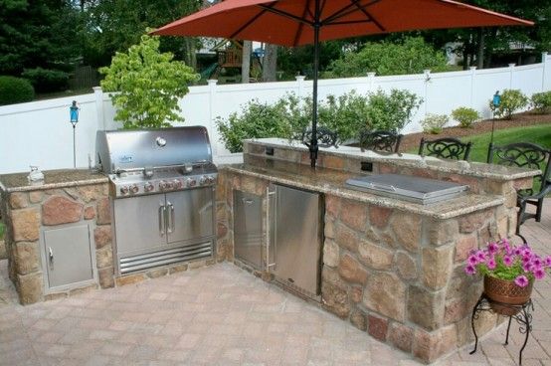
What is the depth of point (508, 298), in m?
2.80
